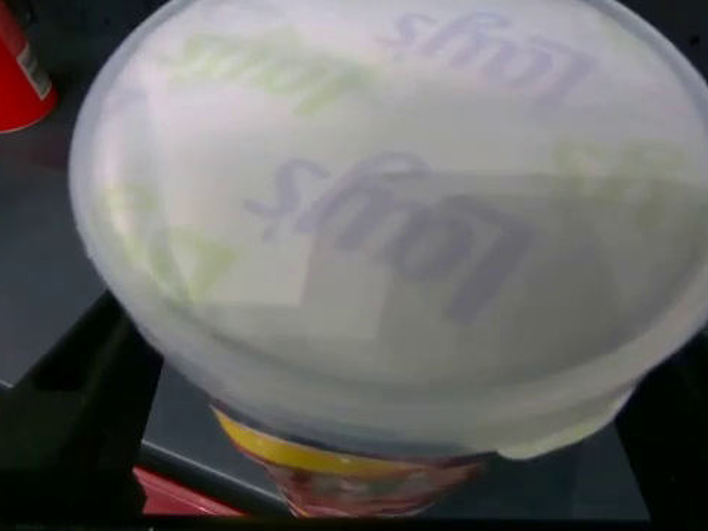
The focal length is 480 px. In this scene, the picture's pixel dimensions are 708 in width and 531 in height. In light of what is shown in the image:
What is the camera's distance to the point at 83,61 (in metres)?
0.374

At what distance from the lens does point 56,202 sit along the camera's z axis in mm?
291

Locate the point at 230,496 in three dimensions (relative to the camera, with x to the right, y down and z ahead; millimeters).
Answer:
(-53, 99, 203)

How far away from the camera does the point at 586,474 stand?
8.63 inches

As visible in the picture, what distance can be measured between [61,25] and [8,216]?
0.710 ft

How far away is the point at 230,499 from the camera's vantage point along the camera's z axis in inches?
7.97

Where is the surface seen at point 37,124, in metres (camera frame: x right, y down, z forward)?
(-0.225, -0.100, 0.331)

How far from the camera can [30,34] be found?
1.285 feet

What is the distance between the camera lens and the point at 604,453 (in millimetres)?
225

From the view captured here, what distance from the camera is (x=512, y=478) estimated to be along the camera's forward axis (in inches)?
8.50

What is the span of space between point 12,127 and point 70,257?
12.9 cm

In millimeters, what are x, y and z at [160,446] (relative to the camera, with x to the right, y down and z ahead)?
(-87, 81, 210)

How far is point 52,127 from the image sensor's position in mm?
331

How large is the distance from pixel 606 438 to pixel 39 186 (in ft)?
1.157

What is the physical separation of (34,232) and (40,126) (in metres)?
0.103

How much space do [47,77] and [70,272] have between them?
6.55 inches

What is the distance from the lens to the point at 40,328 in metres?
0.240
